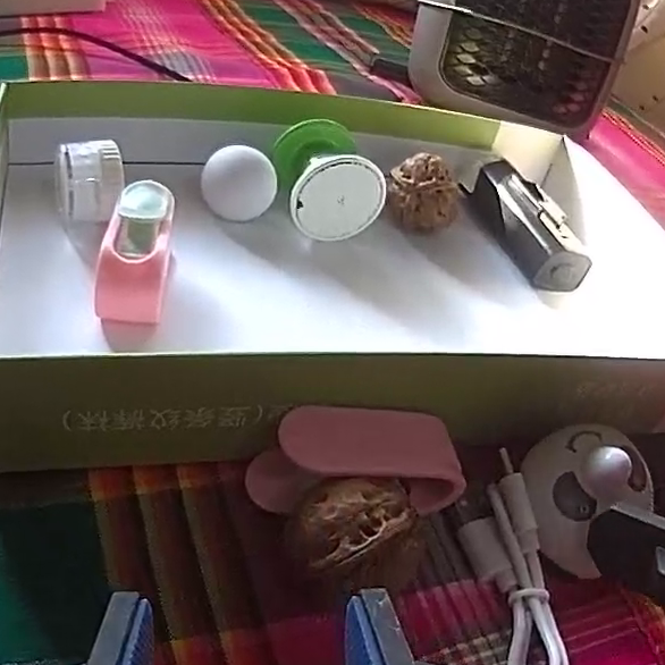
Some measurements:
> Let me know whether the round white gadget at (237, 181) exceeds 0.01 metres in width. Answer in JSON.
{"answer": true}
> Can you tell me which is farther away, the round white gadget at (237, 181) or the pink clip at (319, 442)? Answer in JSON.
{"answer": "round white gadget"}
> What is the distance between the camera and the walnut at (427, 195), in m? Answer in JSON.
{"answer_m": 0.232}
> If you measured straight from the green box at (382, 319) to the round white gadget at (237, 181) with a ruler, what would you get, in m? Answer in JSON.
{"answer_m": 0.066}
